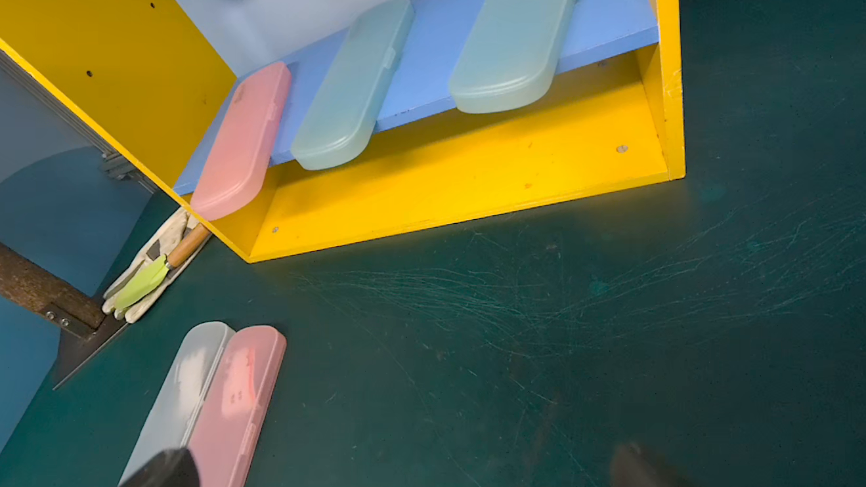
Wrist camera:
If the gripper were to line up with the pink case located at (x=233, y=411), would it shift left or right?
left
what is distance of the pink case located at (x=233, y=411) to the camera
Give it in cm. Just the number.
44.5
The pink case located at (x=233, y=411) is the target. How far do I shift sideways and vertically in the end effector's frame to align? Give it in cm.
left 16.9, down 26.7
